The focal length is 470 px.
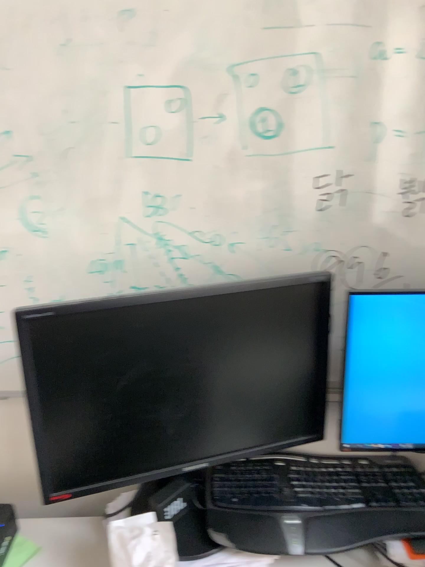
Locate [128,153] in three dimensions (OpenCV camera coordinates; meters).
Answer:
(-0.16, -0.24, 0.92)

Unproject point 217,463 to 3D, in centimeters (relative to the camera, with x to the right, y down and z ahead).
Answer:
(1, 38, 95)

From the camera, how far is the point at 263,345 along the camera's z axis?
0.88 metres

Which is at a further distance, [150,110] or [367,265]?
[367,265]

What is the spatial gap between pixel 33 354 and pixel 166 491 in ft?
1.36

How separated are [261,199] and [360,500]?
2.15 feet

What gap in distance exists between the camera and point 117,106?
2.93 ft

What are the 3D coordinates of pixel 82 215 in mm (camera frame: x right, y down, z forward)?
(-265, -127, 959)

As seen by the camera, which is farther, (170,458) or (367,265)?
(367,265)

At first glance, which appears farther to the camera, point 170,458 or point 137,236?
point 137,236

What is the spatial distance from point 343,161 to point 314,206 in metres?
0.10

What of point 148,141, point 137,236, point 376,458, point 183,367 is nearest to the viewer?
point 183,367

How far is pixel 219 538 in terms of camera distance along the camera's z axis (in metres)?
0.90

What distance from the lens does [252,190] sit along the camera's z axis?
3.08 feet

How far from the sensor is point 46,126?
35.7 inches

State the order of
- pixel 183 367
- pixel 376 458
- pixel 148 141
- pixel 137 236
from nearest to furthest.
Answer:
1. pixel 183 367
2. pixel 148 141
3. pixel 137 236
4. pixel 376 458

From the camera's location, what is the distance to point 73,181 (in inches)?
36.9

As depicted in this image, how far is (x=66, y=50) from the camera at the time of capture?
2.85 ft

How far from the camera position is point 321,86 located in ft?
2.87

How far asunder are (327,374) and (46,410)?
2.01 feet

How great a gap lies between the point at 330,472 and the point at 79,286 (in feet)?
2.25

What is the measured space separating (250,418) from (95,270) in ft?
1.45

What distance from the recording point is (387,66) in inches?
34.1
